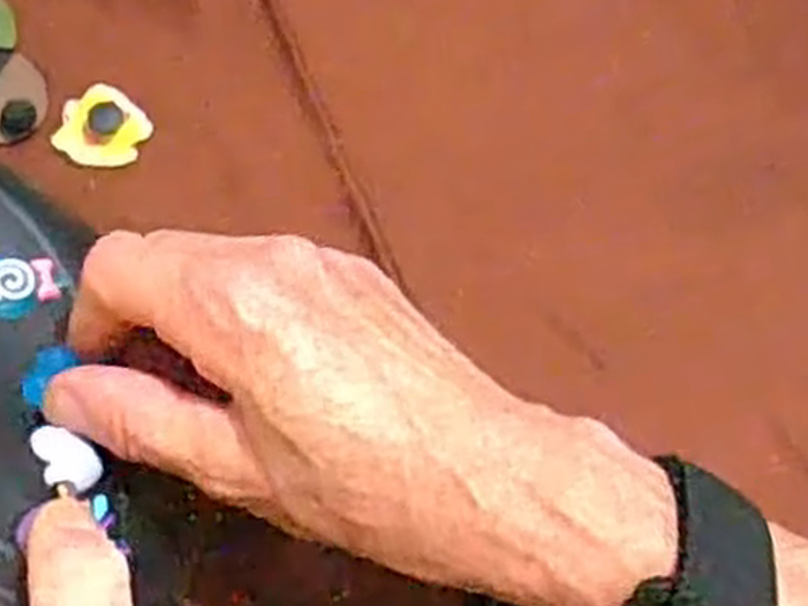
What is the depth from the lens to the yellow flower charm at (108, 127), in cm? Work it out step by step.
Edge pixels: (63, 106), (139, 156)
Physical size across the line of sight ≈ 3.1 cm
Size in pixels = sqrt((139 - 63)^2 + (156 - 106)^2) = 91 px
Focal length ≈ 1190 px
Depth = focal length * physical size / size in pixels = 1190 * 3.1 / 91 = 40.5 cm
